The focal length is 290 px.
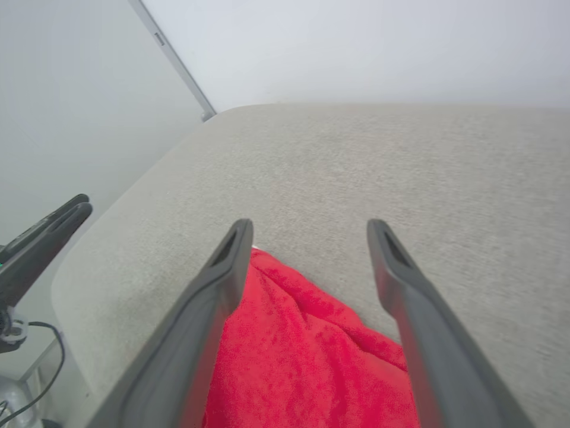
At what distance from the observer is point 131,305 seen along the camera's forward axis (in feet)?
1.107

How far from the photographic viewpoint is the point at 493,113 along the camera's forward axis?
1.032 feet

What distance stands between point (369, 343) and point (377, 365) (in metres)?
0.017

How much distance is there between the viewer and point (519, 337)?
0.165m

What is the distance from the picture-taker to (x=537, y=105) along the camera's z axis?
409 millimetres

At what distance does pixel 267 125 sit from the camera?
1.689 feet

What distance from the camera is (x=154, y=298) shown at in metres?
0.327

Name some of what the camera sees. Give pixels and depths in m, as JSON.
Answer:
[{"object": "garment", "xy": [309, 356], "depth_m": 0.192}]

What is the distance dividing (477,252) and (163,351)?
0.226m

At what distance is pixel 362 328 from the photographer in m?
0.198

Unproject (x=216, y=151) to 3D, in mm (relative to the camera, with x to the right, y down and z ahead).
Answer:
(-120, -111, 518)

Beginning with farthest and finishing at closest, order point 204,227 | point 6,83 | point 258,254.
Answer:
1. point 6,83
2. point 204,227
3. point 258,254

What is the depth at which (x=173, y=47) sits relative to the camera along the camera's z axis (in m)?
0.935

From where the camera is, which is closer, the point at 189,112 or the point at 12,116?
the point at 12,116

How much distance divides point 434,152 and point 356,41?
35.1 cm

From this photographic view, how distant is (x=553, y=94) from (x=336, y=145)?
0.344 meters

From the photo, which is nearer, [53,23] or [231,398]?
[231,398]

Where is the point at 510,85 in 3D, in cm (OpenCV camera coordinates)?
(35.3, -20.2, 41.5)
